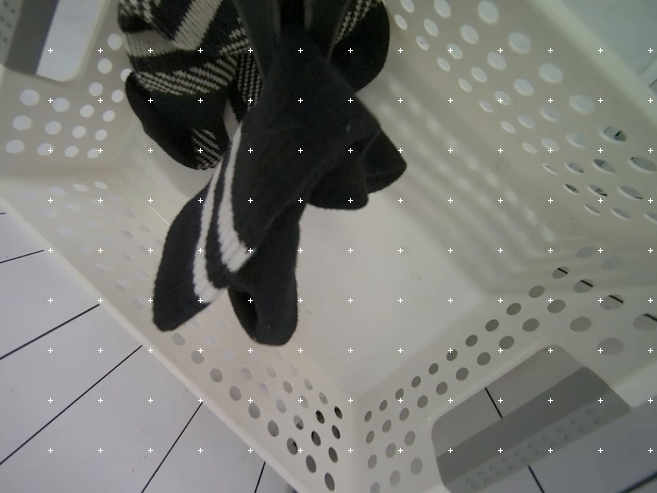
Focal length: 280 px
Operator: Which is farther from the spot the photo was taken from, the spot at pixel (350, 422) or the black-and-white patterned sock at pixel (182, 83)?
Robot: It would be the spot at pixel (350, 422).
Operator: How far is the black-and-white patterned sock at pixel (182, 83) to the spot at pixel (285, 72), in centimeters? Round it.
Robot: roughly 12 cm
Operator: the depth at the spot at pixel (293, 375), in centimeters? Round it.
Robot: 20 cm, roughly.
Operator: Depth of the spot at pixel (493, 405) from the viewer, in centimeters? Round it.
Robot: I'd estimate 15 cm.
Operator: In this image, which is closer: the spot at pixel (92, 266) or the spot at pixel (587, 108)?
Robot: I'd say the spot at pixel (587, 108).
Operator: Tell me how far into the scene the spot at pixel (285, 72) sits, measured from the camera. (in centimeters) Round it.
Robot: Close to 6 cm.
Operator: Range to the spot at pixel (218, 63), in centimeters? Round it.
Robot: The camera is 14 cm from the spot at pixel (218, 63).
